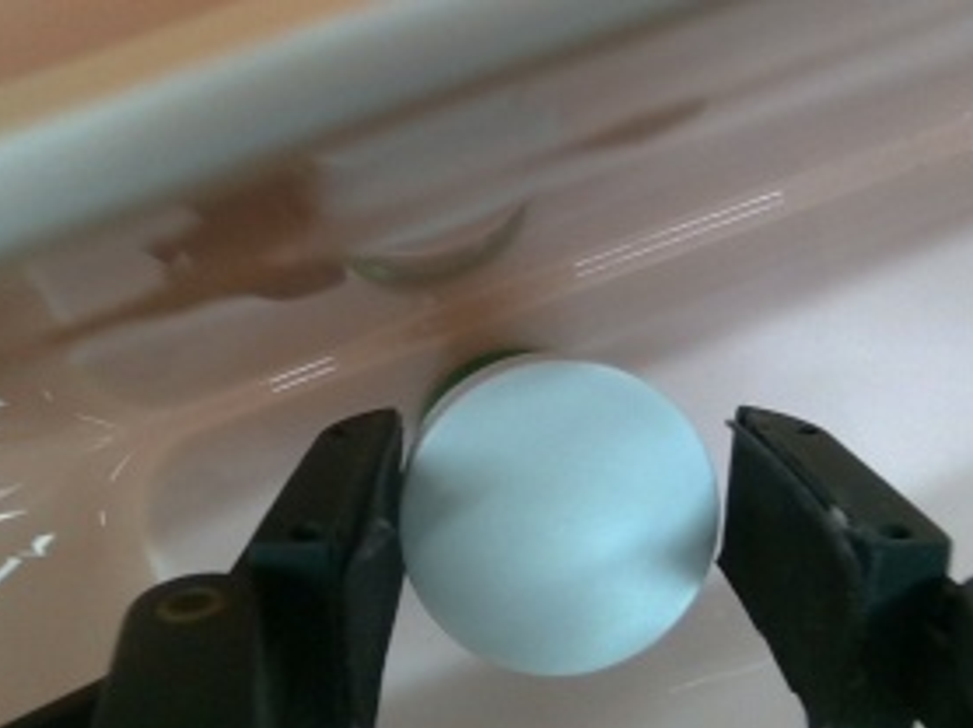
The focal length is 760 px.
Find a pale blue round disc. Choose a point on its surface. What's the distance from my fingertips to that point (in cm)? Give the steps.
Where the fingertips would meet: at (558, 470), depth: about 11.4 cm
Pale blue round disc: at (558, 526), depth: about 9.1 cm
Forward = object depth - fingertip depth = 9.1 - 11.4 = -2.3 cm
Right of the fingertips: about -0.2 cm
Down from the fingertips: about 0.5 cm
Distance = sqrt(forward^2 + right^2 + down^2) = sqrt((-2.3)^2 + (-0.2)^2 + 0.5^2) = 2.4 cm
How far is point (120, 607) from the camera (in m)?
0.148
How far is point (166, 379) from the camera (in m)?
0.142
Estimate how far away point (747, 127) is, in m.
0.140
